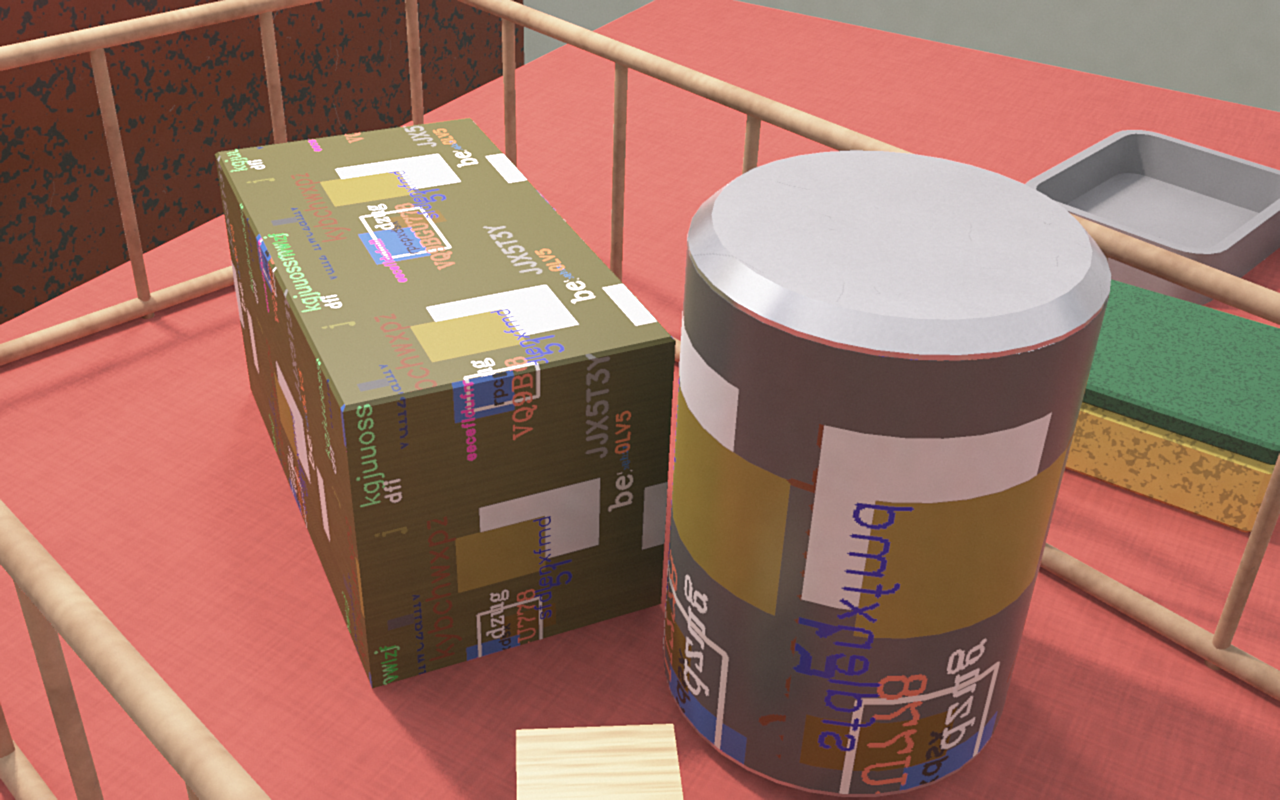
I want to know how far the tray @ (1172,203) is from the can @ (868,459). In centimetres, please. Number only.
33.8
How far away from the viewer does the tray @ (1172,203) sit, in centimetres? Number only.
50.5
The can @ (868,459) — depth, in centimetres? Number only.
22.1
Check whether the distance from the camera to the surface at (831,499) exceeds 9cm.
Yes.
